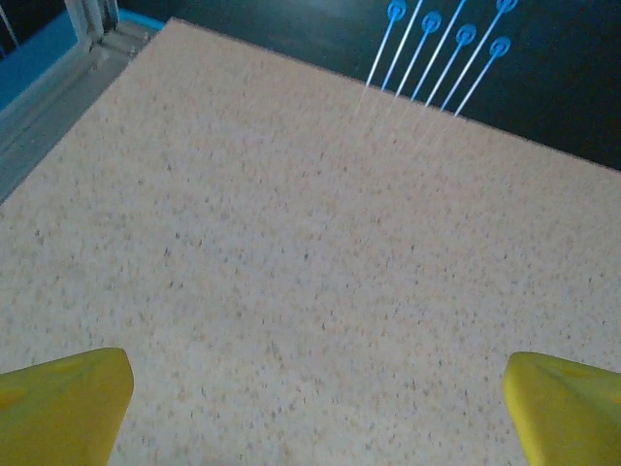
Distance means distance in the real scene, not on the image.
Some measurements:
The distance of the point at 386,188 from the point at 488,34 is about 0.19 m.
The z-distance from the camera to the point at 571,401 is 0.07 m.
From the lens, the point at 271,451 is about 0.22 m away.
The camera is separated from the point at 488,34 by 0.37 m.
